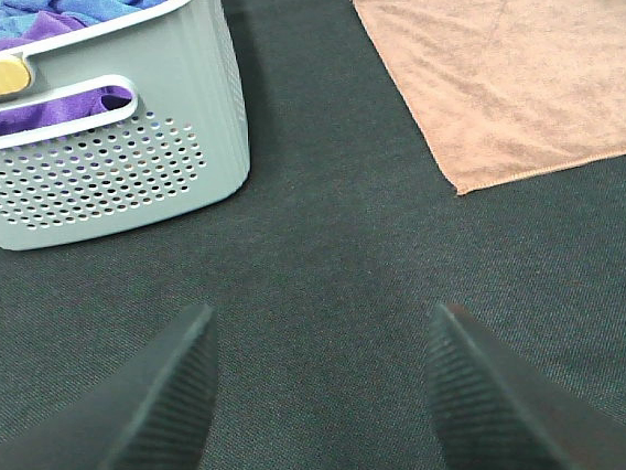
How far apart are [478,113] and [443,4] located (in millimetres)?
193

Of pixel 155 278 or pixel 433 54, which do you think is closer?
pixel 155 278

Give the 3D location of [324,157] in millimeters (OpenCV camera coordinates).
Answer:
(11, -72, 499)

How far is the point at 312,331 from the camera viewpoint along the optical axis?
39.6 centimetres

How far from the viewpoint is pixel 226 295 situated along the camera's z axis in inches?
16.63

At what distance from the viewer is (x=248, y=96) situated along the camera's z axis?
563mm

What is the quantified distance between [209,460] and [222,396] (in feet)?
0.130

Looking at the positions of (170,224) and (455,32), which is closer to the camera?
(170,224)

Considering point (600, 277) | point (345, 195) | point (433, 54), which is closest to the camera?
point (600, 277)

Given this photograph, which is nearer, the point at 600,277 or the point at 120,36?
the point at 120,36

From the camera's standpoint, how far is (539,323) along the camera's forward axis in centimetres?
38.1

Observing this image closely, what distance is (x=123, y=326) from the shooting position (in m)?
0.417

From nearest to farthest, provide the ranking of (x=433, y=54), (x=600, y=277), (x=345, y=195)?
1. (x=600, y=277)
2. (x=345, y=195)
3. (x=433, y=54)

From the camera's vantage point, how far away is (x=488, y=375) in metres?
0.091

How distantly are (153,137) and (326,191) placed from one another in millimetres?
154

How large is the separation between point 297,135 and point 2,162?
0.814 ft

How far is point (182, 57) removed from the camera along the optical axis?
0.351m

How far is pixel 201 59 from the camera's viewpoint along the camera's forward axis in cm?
36.2

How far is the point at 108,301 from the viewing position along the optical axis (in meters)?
0.432

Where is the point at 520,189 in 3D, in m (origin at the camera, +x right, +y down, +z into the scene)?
(0.173, -0.038, 0.452)

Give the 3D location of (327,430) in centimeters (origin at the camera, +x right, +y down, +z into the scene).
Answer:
(1.0, 12.3, 35.4)

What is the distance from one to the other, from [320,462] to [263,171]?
0.254 m

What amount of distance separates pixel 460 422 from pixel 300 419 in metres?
0.270
